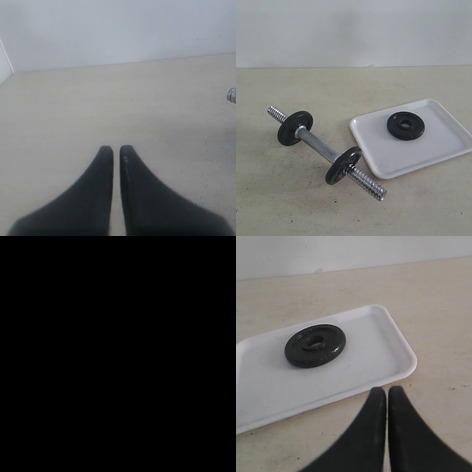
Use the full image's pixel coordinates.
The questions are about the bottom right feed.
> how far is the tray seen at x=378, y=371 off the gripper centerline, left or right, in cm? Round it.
1 cm to the left or so.
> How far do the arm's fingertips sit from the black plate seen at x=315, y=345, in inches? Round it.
About 14 in from the black plate seen at x=315, y=345.
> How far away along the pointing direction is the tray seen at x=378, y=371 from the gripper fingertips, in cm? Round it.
Around 24 cm to go.
